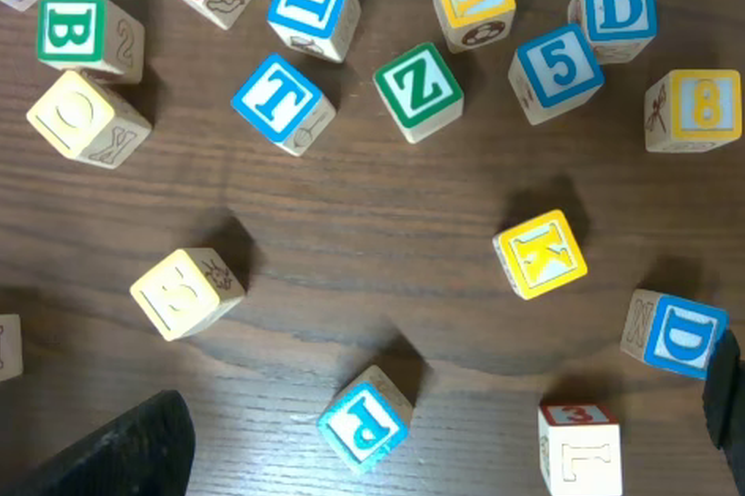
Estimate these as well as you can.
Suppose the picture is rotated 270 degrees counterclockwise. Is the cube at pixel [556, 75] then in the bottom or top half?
bottom
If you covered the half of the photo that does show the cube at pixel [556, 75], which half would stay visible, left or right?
left
